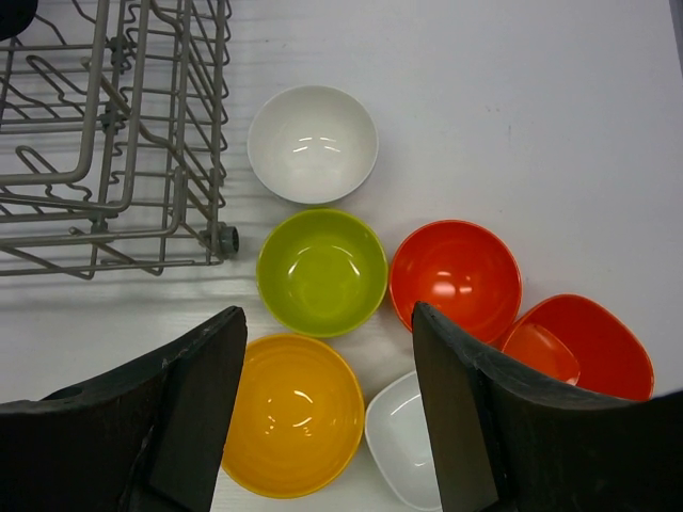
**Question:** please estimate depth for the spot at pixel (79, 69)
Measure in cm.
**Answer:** It's 42.8 cm away.

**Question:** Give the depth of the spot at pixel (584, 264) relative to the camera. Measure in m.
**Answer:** 0.417 m.

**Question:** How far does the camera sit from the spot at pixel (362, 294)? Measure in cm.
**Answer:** It's roughly 38.7 cm from the lens.

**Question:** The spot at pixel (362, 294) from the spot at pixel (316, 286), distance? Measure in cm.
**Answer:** I get 4.5 cm.

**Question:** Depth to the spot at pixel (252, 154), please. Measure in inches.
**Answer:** Approximately 14.9 in.

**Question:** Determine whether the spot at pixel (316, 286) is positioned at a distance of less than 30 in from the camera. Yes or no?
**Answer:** yes

